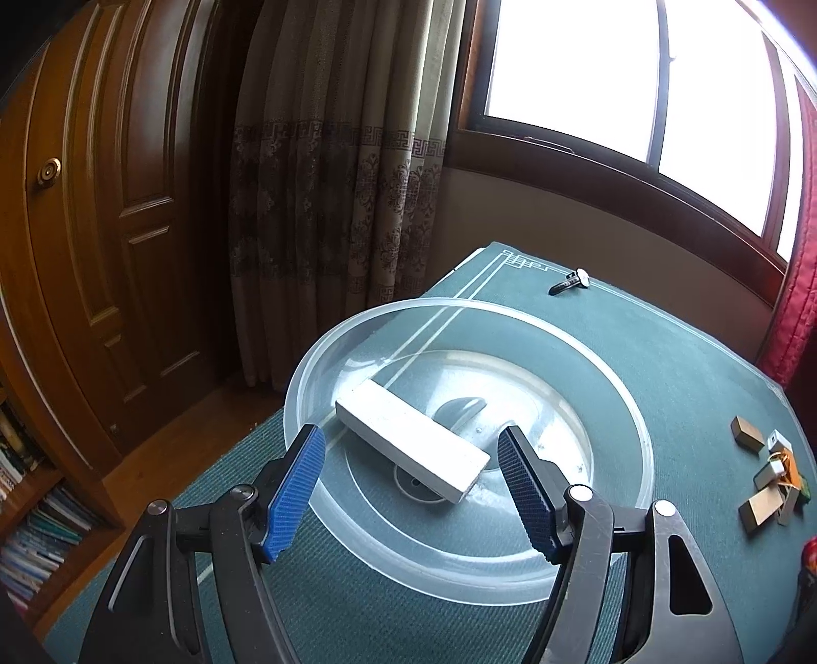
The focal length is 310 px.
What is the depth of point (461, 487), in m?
0.137
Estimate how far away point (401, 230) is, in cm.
73.6
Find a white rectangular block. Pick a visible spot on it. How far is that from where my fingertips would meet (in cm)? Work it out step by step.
Where the fingertips would meet: at (407, 426), depth ≈ 13.1 cm
White rectangular block: at (409, 442), depth ≈ 15.8 cm
Ahead = object depth - fingertip depth = 15.8 - 13.1 = 2.7 cm
Right of the fingertips ≈ 0.1 cm
Down from the fingertips ≈ 1.6 cm
Distance = √(ahead² + right² + down²) = √(2.7² + 0.1² + 1.6²) = 3.1 cm
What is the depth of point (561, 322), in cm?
32.7
